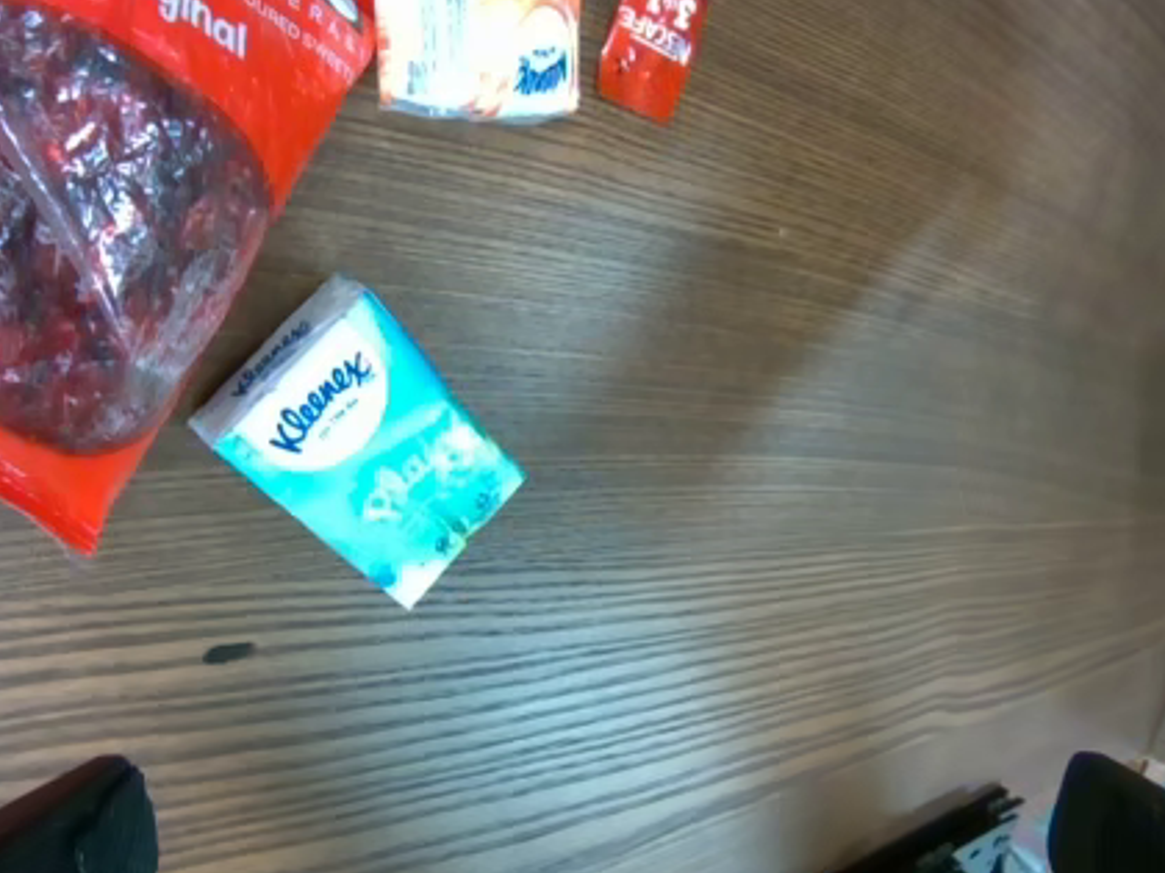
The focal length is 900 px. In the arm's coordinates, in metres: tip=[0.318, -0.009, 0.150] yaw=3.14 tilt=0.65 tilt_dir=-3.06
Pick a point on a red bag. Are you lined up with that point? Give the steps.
Red bag: at (12, 151)
Spot straight below the gripper: (209, 427)
Error right in the picture ≈ -0.028 m
Error up in the picture ≈ 0.061 m
Picture right, in the arm's axes = (cos(yaw), sin(yaw)) = (cos(3.14), sin(3.14)) = (-1.000, 0.002)
Picture up, in the arm's axes = (-sin(yaw), cos(yaw)) = (-0.002, -1.000)
Move = error right × picture right + error up × picture up = -0.028 × (-1.000, 0.002) + 0.061 × (-0.002, -1.000) = (0.028, -0.061) m
Target = tip + move = (0.318, -0.009) + (0.028, -0.061) = (0.346, -0.070) m
Length of the move = √(0.028² + (-0.061)²) = 0.067 m
Lined up (within 0.02 m)? 0.067 ≥ 0.02, so no
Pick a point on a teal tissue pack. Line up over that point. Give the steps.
Teal tissue pack: at (339, 425)
Spot straight below the gripper: (209, 427)
Error right in the picture ≈ 0.027 m
Error up in the picture ≈ -0.003 m
Picture right, in the arm's axes = (cos(yaw), sin(yaw)) = (cos(3.14), sin(3.14)) = (-1.000, 0.002)
Picture up, in the arm's axes = (-sin(yaw), cos(yaw)) = (-0.002, -1.000)
Move = error right × picture right + error up × picture up = 0.027 × (-1.000, 0.002) + (-0.003) × (-0.002, -1.000) = (-0.027, 0.003) m
Target = tip + move = (0.318, -0.009) + (-0.027, 0.003) = (0.291, -0.006) m
Length of the move = √((-0.027)² + 0.003²) = 0.027 m
Lined up already (within 0.02 m)? 0.027 ≥ 0.02, so no
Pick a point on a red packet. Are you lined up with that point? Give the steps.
Red packet: at (653, 37)
Spot straight below the gripper: (209, 427)
Error right in the picture ≈ 0.141 m
Error up in the picture ≈ 0.085 m
Picture right, in the arm's axes = (cos(yaw), sin(yaw)) = (cos(3.14), sin(3.14)) = (-1.000, 0.002)
Picture up, in the arm's axes = (-sin(yaw), cos(yaw)) = (-0.002, -1.000)
Move = error right × picture right + error up × picture up = 0.141 × (-1.000, 0.002) + 0.085 × (-0.002, -1.000) = (-0.141, -0.085) m
Target = tip + move = (0.318, -0.009) + (-0.141, -0.085) = (0.177, -0.094) m
Length of the move = √((-0.141)² + (-0.085)²) = 0.165 m
Lined up (within 0.02 m)? 0.165 ≥ 0.02, so no
